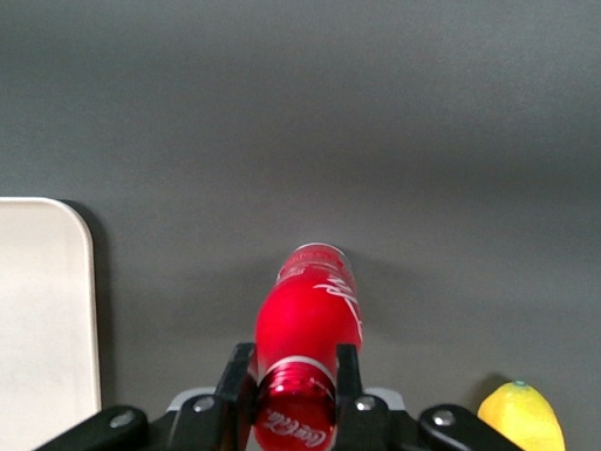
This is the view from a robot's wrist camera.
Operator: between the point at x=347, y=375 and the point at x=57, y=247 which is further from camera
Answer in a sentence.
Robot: The point at x=57, y=247 is the farther one.
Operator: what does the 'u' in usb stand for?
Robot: universal
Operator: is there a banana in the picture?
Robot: no, there's no banana here.
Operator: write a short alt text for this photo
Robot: a black robot gripper around a red coca-cola bottle on a grey surface, with a yellow lemon and a pale tray nearby.
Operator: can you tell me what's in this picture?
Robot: it shows a red coca-cola bottle between the black fingers of a gripper, with part of a whitish tray on the left and a lemon on the right, all on a plain grey surface.
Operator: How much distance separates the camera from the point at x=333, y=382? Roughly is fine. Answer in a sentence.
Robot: I'd say 146 mm.
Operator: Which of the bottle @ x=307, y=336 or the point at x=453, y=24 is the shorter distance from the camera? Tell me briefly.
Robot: The bottle @ x=307, y=336.
